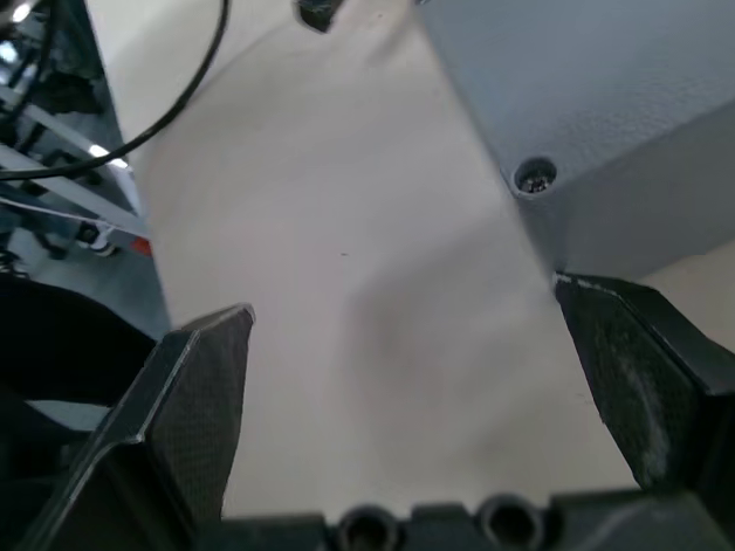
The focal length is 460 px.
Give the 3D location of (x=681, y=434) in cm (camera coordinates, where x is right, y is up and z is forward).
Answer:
(4.3, -2.2, 6.1)

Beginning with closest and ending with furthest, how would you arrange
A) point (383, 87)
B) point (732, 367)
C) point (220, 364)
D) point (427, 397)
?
point (732, 367) → point (220, 364) → point (427, 397) → point (383, 87)

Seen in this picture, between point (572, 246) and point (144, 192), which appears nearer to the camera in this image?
point (572, 246)

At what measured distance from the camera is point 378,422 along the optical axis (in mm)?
129

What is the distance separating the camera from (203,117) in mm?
238

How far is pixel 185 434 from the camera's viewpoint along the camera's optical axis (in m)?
0.068

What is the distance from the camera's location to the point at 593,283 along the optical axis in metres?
0.088

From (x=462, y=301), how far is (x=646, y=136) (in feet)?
0.226

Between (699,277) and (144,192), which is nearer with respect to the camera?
(699,277)

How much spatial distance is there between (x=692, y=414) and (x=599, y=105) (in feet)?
0.176

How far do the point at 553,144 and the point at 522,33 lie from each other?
1.19 inches

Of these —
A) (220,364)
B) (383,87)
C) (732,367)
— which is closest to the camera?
(732,367)

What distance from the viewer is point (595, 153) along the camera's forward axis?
78 millimetres

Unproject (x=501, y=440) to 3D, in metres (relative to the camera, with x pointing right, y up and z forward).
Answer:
(0.033, -0.041, 0.112)

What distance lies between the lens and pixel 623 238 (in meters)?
0.100

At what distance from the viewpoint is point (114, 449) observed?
0.057m

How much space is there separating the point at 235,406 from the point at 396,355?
57 mm

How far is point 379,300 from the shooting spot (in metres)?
0.146

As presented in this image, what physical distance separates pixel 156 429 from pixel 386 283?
0.311 feet

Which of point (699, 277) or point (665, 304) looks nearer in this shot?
point (665, 304)

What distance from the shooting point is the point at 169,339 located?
3.03 inches

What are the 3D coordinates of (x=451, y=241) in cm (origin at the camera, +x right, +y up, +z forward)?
(2.7, 1.1, 14.3)
